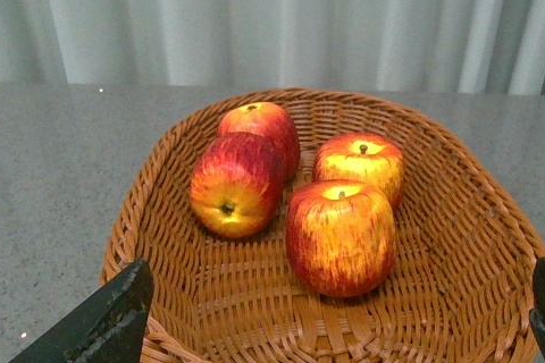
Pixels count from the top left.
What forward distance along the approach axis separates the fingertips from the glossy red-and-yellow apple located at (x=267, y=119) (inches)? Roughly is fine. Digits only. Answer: 10
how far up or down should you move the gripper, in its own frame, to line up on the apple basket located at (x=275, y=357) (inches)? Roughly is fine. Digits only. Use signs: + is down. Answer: 6
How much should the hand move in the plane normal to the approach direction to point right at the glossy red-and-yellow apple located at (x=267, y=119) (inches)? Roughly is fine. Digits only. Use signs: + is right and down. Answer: (-1, 3)
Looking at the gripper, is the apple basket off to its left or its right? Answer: left
